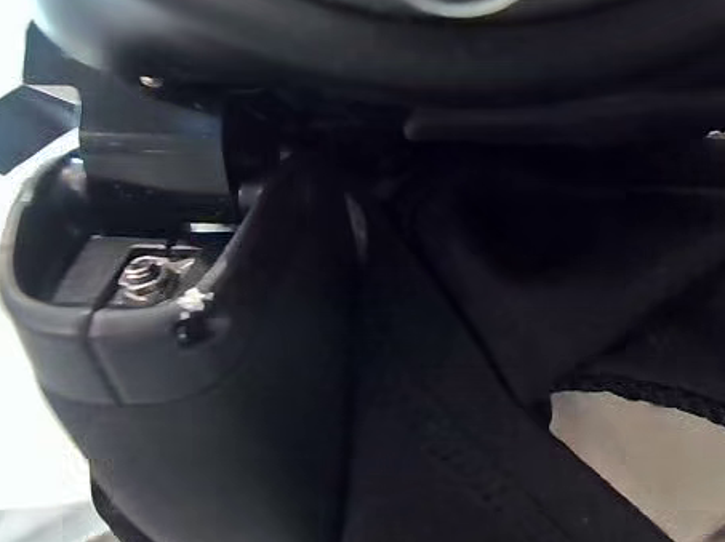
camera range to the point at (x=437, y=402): 0.069 m
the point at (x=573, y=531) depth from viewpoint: 0.061 m
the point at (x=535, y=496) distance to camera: 0.063 m
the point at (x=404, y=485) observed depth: 0.067 m
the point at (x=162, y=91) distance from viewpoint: 0.060 m
